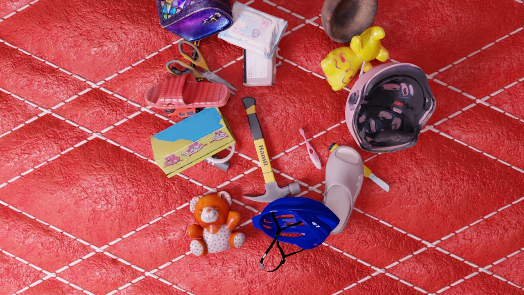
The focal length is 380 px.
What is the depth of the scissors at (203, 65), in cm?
110.5
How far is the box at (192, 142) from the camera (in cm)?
106.8
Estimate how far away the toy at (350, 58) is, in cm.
106.3
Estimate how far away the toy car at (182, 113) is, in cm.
110.7
